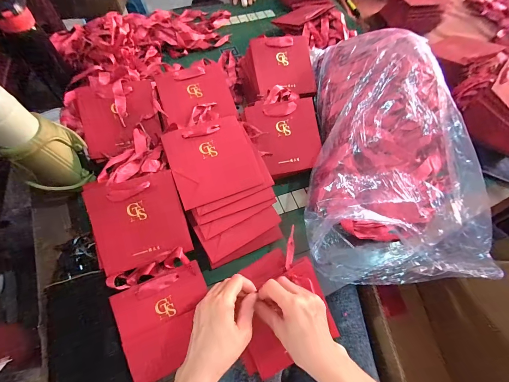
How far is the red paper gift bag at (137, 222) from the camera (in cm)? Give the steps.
Endpoints: (95, 182), (120, 273)
True size ≈ 15.4 cm
Apparent size = √((120 - 95)² + (273 - 182)²) = 94 px
Focal length ≈ 250 px
Depth = focal length · true size / apparent size = 250 · 15.4 / 94 = 41.0 cm
